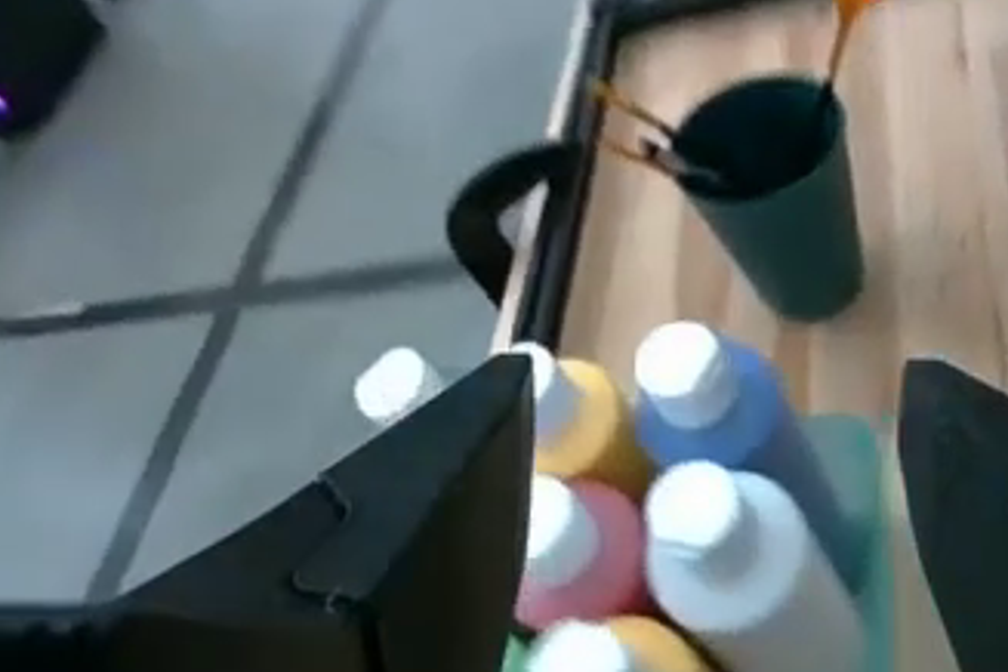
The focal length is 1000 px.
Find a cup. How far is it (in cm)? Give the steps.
Pixel: (762, 134)
Endpoints: (755, 78), (782, 317)
Apparent size = √((782 - 755)² + (317 - 78)²) = 241 px
True size ≈ 11.8 cm
Distance = focal length × true size / apparent size = 1000 × 11.8 / 241 = 49.0 cm
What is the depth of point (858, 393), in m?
0.469
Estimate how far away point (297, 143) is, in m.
2.427
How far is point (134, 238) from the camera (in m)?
2.424
